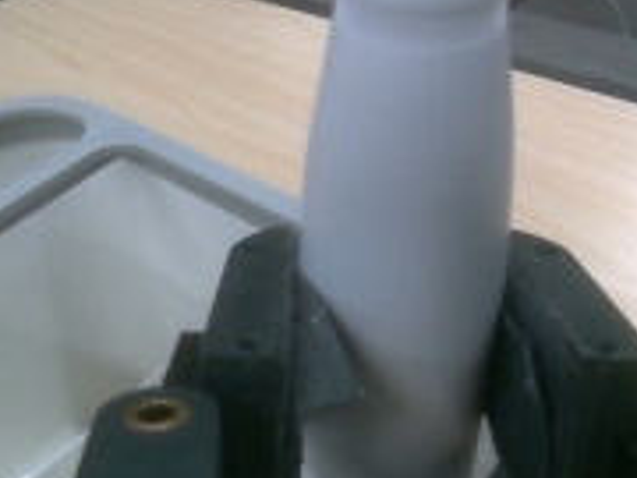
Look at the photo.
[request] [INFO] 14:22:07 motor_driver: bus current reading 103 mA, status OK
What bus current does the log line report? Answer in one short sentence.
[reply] The log line reports a bus current of 103 mA.
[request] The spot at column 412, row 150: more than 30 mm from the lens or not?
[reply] Yes
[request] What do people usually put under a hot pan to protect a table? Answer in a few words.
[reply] A trivet or heatproof mat
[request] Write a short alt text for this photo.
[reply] Black gripper holding a smooth grey object
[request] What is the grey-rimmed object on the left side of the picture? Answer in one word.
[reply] Tray
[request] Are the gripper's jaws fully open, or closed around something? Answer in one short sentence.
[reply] The jaws are closed around a smooth grey object.
